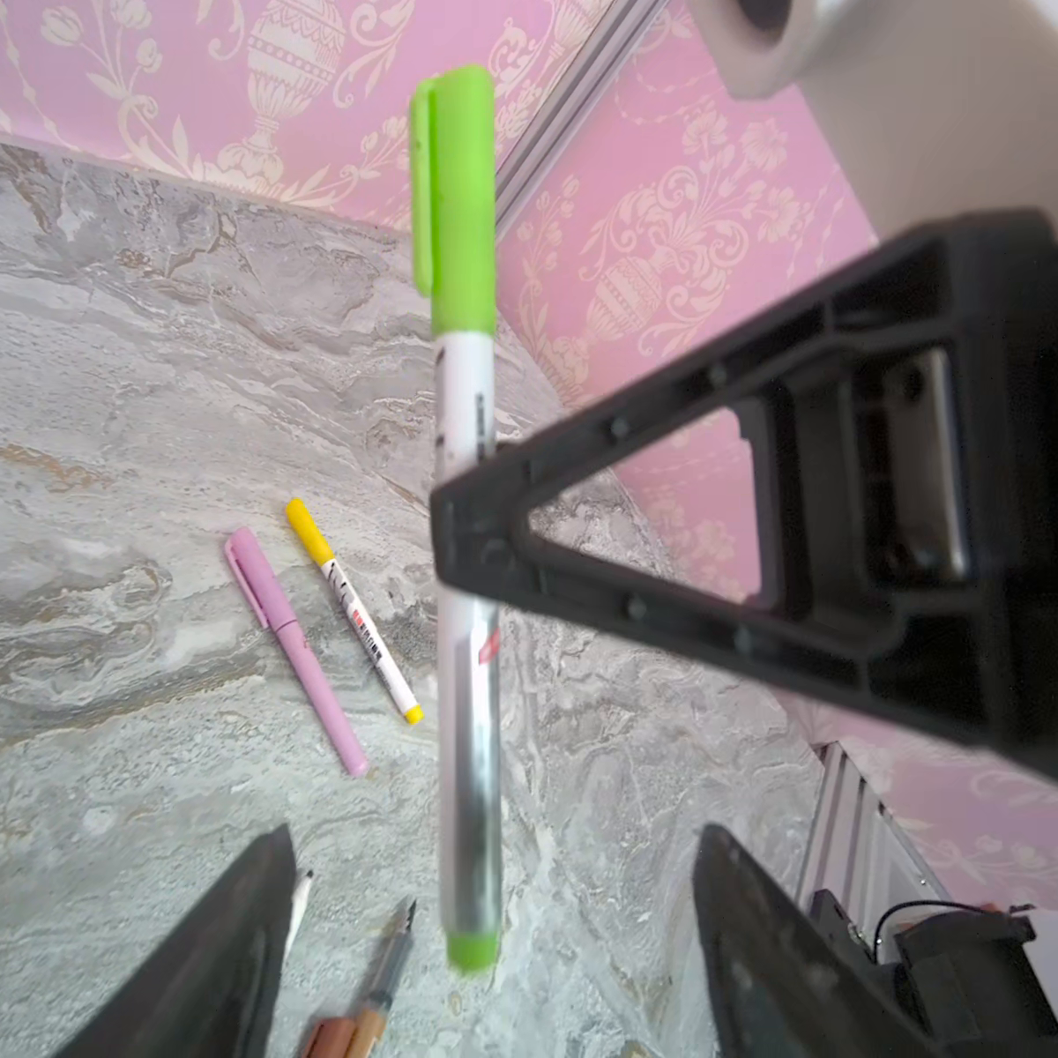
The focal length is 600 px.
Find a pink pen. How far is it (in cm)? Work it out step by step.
Pixel: (245, 556)
Edges: (233, 533), (354, 775)
Size in the image = sqrt((354 - 233)^2 + (775 - 533)^2) = 271 px
Real size ≈ 13.5 cm
Distance = focal length * real size / size in the image = 600 * 13.5 / 271 = 29.9 cm
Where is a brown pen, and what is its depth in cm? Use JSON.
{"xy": [380, 994], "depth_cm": 24.6}
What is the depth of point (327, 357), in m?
0.474
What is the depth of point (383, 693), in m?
0.338
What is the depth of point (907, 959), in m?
0.363
